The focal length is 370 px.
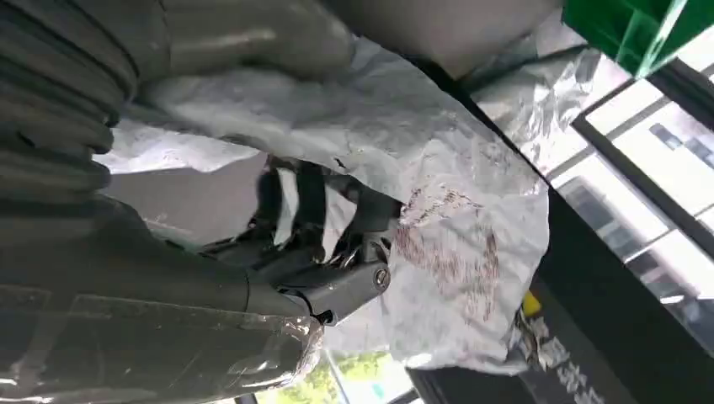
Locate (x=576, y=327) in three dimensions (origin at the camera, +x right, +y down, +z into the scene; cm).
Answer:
(14.0, 7.9, 23.2)

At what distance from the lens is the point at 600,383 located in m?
0.219

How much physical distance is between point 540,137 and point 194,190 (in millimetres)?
403

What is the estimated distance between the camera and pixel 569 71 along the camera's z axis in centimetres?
40.4

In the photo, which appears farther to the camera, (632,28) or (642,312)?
(632,28)

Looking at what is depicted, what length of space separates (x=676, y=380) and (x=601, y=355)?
0.036 meters

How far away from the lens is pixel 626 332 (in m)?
0.222

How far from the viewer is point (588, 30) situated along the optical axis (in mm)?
377

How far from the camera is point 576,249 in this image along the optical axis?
243mm

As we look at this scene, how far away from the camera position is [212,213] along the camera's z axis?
0.344 m

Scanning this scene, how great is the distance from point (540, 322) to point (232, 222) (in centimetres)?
29.2

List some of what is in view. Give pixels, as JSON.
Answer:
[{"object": "parcel", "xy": [439, 211]}]

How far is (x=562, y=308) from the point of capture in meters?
0.237

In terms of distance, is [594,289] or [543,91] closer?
[594,289]

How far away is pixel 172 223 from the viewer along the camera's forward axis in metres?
0.327

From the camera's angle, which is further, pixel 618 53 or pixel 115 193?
pixel 618 53

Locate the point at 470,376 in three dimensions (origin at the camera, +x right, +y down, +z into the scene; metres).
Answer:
(0.076, 0.117, 0.245)

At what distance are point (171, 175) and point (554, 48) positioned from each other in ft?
1.386
